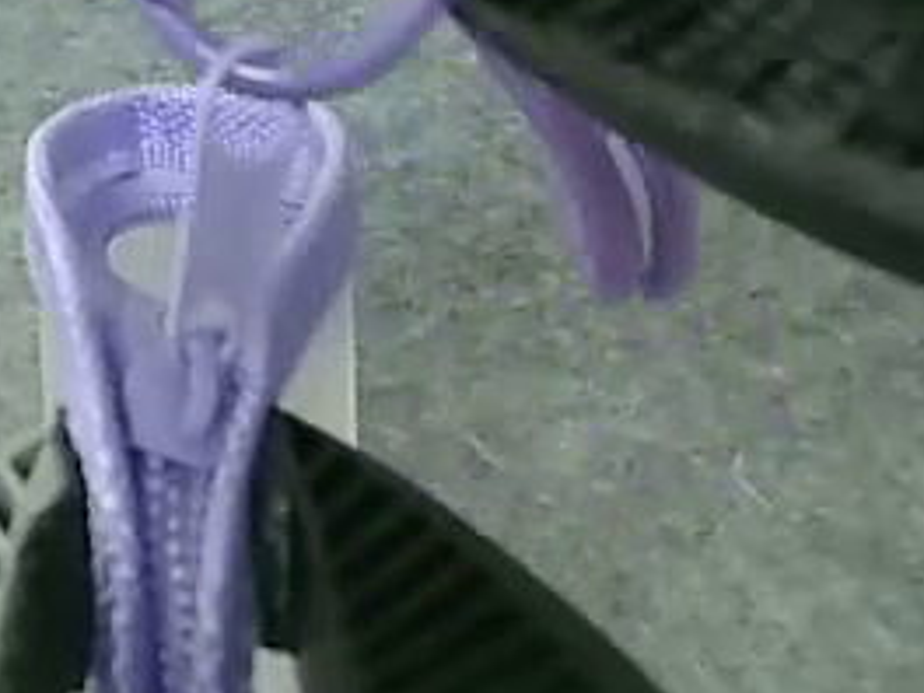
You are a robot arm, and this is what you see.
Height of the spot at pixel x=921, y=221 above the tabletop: 10.1 in
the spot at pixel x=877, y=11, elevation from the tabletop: 10.2 in
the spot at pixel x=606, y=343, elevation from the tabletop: 0.0 in
